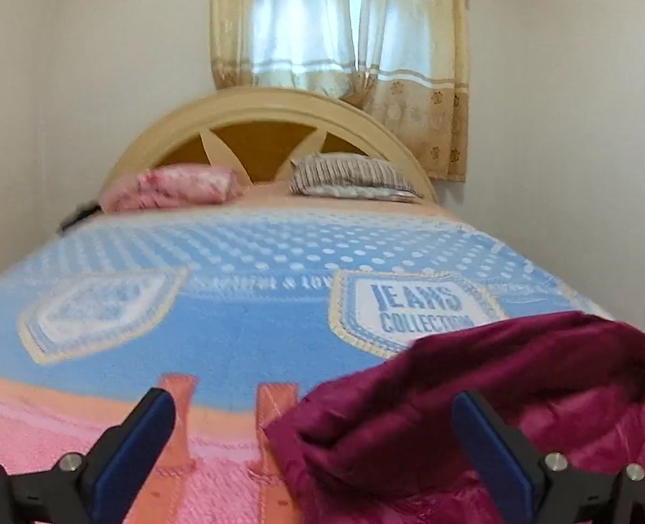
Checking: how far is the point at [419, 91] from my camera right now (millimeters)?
1640 millimeters
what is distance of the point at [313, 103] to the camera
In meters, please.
1.594 meters
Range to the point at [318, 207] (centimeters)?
127.2 centimeters
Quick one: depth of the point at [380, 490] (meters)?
0.193 meters
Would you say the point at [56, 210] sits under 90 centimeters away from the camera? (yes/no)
no
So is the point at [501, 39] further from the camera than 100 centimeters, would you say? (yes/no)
yes
